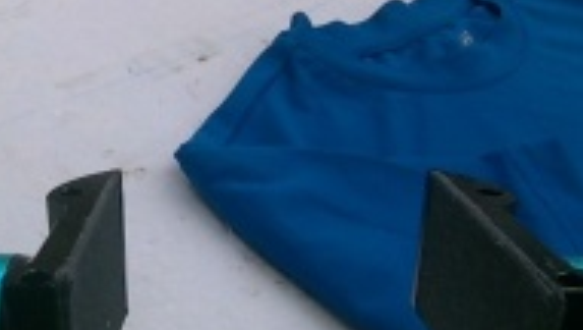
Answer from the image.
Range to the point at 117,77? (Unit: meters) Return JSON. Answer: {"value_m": 0.238}
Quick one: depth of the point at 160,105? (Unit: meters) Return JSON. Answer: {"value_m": 0.231}
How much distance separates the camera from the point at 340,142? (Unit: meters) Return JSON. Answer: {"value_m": 0.231}
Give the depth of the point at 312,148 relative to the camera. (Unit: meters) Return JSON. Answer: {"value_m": 0.223}
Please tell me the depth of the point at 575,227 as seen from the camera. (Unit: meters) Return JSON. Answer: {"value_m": 0.223}
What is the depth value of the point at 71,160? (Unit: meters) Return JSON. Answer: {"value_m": 0.201}
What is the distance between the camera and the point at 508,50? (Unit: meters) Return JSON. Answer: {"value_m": 0.304}
